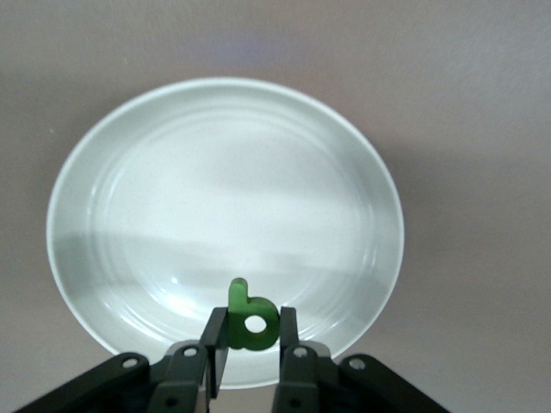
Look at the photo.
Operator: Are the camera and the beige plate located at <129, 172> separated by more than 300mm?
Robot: No
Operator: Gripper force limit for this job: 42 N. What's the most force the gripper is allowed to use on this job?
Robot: The gripper may use at most 42 N of force.
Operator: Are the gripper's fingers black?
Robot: Yes, the gripper's fingers are black.
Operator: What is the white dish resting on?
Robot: The white dish is resting on a plain greyish-brown surface.
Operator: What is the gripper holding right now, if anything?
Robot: A green piece with a round hole
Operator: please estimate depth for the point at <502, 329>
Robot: 256mm
